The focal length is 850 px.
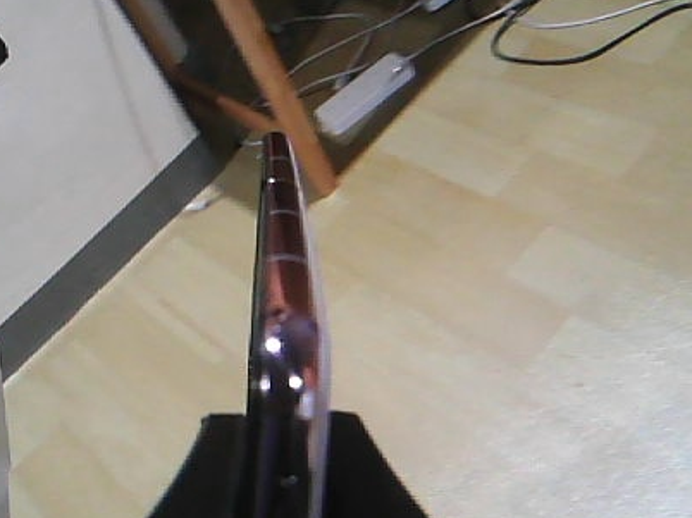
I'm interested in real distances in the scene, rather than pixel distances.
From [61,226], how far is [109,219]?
0.102 meters

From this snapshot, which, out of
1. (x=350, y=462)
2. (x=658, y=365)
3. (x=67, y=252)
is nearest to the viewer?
(x=350, y=462)

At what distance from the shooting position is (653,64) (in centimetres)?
157.9

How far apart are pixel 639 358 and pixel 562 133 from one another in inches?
18.66

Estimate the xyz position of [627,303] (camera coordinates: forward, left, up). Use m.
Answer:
(1.306, -0.419, -0.068)

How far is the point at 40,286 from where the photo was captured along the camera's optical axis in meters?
1.482

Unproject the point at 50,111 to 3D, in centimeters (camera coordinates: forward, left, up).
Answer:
(144.2, 51.4, 25.8)

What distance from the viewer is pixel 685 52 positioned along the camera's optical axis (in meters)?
1.570

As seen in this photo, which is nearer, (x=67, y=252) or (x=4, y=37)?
(x=4, y=37)

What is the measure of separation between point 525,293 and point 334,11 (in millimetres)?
944

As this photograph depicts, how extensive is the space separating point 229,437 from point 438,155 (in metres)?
1.543

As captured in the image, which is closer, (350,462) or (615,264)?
(350,462)

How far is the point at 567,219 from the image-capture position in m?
1.432

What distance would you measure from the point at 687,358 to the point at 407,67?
828mm

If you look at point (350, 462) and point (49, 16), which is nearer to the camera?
point (350, 462)

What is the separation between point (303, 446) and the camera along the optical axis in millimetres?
94

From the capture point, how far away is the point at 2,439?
527mm

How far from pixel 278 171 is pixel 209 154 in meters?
1.618

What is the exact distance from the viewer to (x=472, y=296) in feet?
4.587

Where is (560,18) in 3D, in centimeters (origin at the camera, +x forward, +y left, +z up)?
(172.9, -42.3, 47.9)

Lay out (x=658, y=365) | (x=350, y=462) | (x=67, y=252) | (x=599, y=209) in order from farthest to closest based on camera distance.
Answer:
1. (x=67, y=252)
2. (x=599, y=209)
3. (x=658, y=365)
4. (x=350, y=462)

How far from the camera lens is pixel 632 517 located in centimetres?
112.3

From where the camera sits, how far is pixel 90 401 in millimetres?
1416
